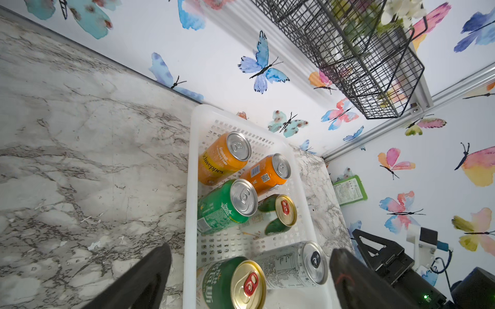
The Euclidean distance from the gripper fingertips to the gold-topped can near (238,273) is 12.6 cm.
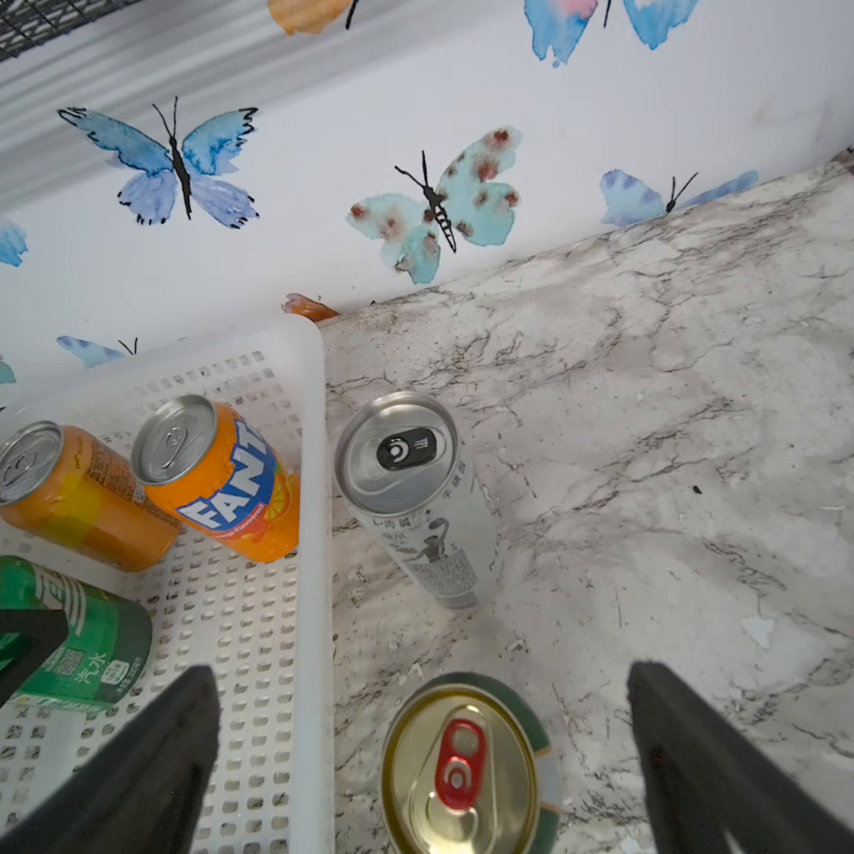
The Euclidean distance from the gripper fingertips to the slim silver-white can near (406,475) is 9.9 cm.
